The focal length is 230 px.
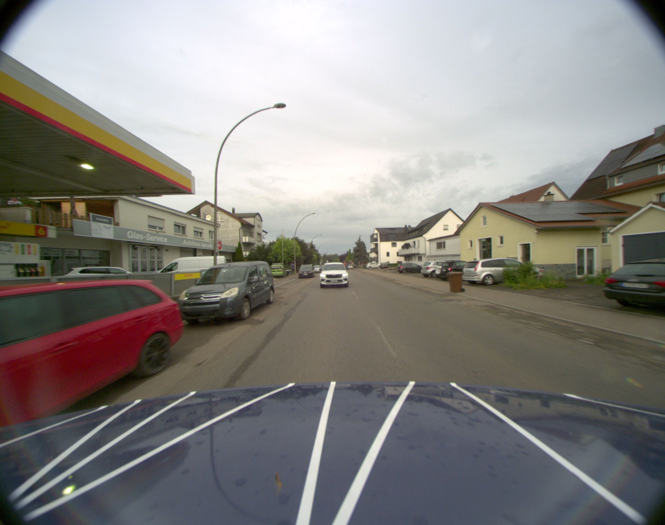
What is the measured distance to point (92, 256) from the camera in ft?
58.9

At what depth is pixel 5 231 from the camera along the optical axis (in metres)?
7.54

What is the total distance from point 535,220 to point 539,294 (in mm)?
8459

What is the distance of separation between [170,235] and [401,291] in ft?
70.5

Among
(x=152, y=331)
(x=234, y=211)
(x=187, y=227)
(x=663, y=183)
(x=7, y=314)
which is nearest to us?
(x=7, y=314)

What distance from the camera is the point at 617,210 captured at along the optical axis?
55.5 ft

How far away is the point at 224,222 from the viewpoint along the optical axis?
4257 centimetres

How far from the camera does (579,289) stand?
10503mm

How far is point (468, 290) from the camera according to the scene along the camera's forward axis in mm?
12512

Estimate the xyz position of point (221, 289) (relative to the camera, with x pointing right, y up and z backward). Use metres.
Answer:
(-3.23, -0.69, -6.70)

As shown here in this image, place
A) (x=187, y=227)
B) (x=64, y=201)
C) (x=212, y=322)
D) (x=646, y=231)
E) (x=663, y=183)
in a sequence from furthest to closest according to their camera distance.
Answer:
1. (x=187, y=227)
2. (x=663, y=183)
3. (x=64, y=201)
4. (x=646, y=231)
5. (x=212, y=322)

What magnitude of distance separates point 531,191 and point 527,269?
103 ft

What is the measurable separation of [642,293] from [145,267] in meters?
31.2

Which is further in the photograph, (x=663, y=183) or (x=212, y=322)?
(x=663, y=183)

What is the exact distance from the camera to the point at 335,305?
934 cm

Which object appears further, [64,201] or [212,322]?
[64,201]

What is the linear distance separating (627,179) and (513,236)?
39.1ft

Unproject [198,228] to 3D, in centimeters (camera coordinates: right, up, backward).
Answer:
(-1637, 443, -2824)

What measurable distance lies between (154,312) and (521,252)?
2119cm

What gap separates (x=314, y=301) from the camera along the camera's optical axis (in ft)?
34.4

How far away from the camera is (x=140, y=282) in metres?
8.00

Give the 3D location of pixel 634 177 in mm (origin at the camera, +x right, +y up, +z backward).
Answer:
(24292, 7045, -18849)

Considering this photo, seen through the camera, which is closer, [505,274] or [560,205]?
[505,274]
